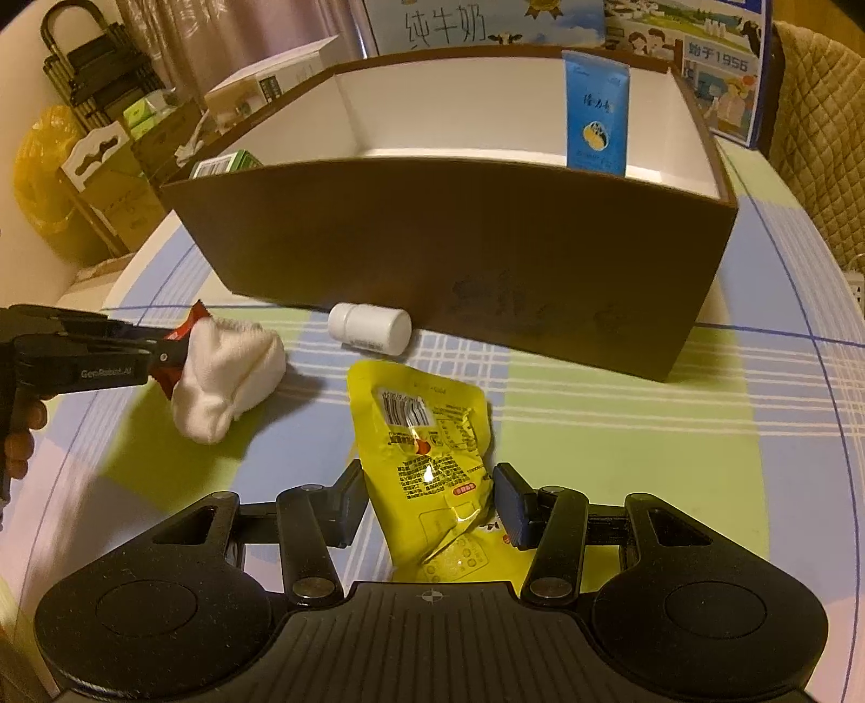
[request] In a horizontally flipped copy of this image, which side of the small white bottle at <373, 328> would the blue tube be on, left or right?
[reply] left
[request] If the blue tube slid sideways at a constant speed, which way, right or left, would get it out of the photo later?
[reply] left
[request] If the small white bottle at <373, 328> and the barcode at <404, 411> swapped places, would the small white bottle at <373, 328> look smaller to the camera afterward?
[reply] no
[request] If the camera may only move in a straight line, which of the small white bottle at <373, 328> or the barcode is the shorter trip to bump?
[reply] the barcode
